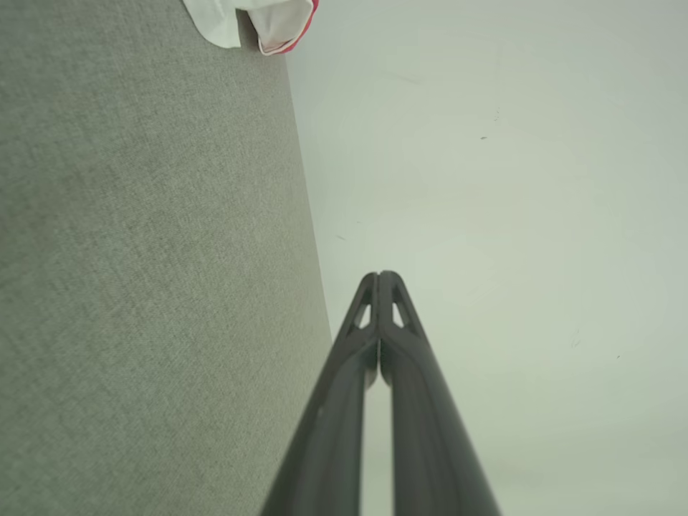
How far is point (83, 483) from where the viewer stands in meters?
0.146

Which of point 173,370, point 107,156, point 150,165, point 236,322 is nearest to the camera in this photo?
point 107,156

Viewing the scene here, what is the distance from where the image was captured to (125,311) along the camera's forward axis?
0.527 feet

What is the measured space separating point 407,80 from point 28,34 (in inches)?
17.22

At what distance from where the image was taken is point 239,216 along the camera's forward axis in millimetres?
255

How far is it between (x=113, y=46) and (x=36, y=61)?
0.036 metres

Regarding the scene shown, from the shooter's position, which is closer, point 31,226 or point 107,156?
point 31,226

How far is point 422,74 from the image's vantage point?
0.462m

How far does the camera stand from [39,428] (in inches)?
5.08

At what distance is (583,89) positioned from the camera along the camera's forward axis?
0.432m

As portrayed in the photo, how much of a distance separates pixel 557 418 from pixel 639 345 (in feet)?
0.650

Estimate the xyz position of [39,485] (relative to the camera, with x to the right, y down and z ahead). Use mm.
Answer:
(-109, 82, 129)

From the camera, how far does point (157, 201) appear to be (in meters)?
0.176

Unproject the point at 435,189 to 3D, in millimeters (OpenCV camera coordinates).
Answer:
(140, -104, 520)

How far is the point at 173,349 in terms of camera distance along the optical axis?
0.192 m

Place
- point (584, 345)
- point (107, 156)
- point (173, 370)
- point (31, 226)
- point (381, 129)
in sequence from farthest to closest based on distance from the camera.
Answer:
point (584, 345) → point (381, 129) → point (173, 370) → point (107, 156) → point (31, 226)

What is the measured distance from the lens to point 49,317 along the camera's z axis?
13.0cm

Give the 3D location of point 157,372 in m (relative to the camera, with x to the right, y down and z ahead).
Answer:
(-0.092, 0.056, 0.181)

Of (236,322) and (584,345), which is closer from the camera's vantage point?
(236,322)

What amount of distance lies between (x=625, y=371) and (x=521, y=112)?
19.24 inches

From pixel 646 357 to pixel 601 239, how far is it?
0.804 ft

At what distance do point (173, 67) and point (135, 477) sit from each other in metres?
0.203

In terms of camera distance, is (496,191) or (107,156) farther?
(496,191)
